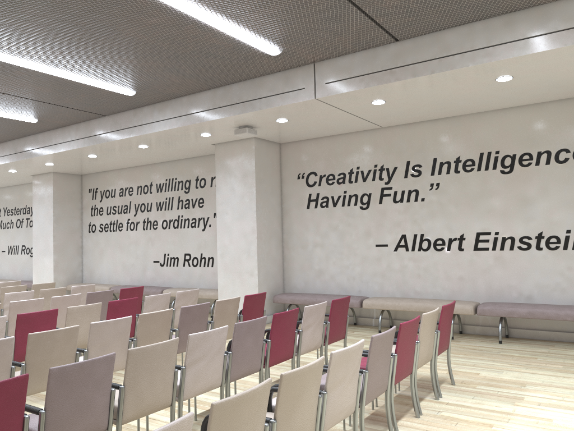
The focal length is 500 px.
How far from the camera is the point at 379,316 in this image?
8.21 metres

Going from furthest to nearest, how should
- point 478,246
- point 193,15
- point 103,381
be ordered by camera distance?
point 478,246, point 193,15, point 103,381

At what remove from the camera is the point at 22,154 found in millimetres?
11096

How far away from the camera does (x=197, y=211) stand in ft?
37.2

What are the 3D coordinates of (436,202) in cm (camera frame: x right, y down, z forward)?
(250, -22, 828)

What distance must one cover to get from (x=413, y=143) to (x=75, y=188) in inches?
374

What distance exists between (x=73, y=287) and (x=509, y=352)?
677 centimetres

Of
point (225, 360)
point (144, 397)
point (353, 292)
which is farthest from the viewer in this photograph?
point (353, 292)

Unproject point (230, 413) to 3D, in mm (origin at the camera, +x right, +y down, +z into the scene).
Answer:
(-255, 883, 2228)

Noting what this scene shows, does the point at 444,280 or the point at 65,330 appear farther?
the point at 444,280

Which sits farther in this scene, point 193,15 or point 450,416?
point 193,15

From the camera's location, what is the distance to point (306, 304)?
8.97 m

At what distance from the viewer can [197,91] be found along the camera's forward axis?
26.4 feet

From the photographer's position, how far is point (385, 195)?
28.8 feet

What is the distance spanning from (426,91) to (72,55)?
4.66 meters

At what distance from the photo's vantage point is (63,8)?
5.08 metres

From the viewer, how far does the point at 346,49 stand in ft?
21.1

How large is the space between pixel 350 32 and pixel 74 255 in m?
10.6

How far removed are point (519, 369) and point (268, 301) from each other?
4.83 m

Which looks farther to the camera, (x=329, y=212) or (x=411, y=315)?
(x=329, y=212)

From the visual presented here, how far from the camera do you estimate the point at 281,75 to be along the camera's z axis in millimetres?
7184

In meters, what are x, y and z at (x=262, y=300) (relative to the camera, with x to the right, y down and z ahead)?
(-0.33, 1.11, 6.52)

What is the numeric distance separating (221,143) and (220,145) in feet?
0.11
